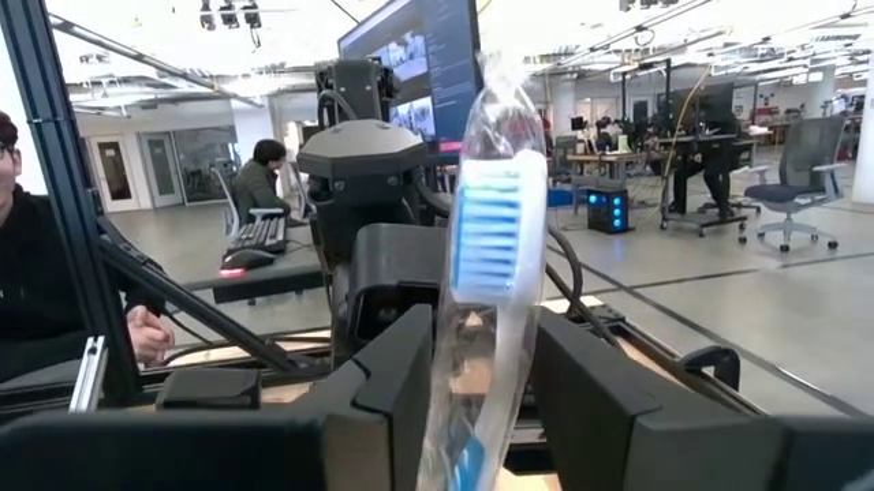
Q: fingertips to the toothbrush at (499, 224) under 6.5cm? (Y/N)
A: Y
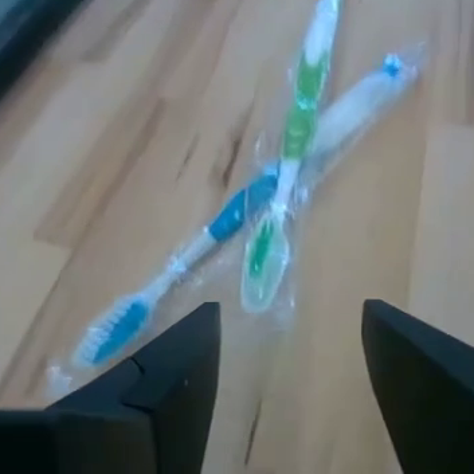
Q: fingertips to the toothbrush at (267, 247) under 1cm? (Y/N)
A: N
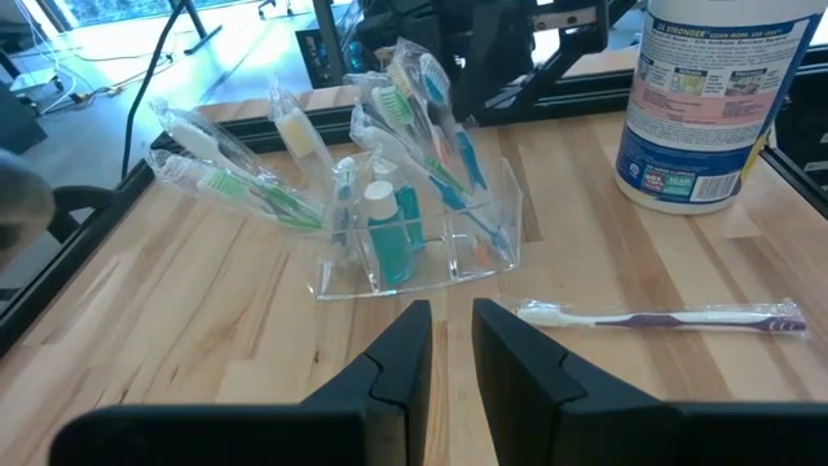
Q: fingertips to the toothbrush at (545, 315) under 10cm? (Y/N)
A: N
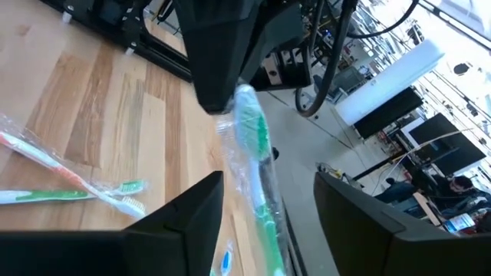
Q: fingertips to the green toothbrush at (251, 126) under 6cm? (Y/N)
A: Y
